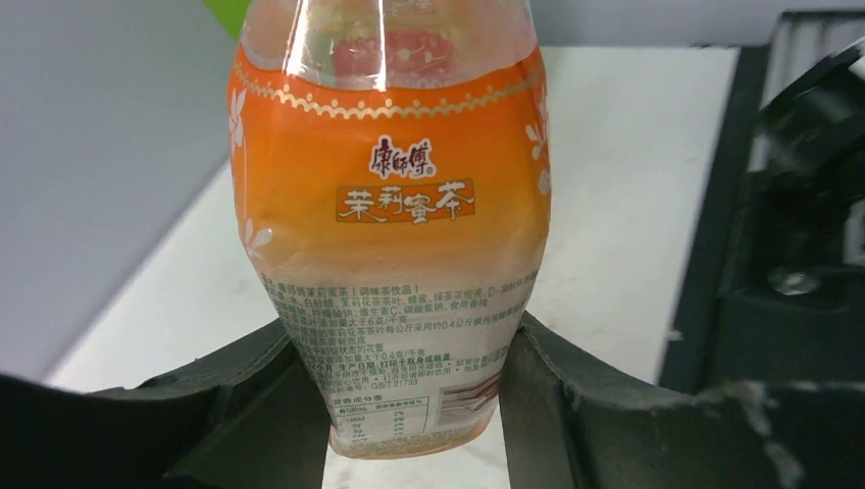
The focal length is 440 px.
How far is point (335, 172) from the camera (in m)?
0.070
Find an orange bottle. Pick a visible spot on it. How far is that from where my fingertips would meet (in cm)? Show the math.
Where the fingertips would meet: at (414, 300), depth ~ 14.9 cm
Orange bottle: at (389, 89), depth ~ 6.8 cm
Forward = object depth - fingertip depth = 6.8 - 14.9 = -8.1 cm
Right of the fingertips ~ -0.1 cm
Down from the fingertips ~ -4.2 cm
Distance = sqrt(forward**2 + right**2 + down**2) = sqrt((-8.1)**2 + (-0.1)**2 + (-4.2)**2) = 9.1 cm
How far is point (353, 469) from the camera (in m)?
0.410
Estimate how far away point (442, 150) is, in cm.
7.1
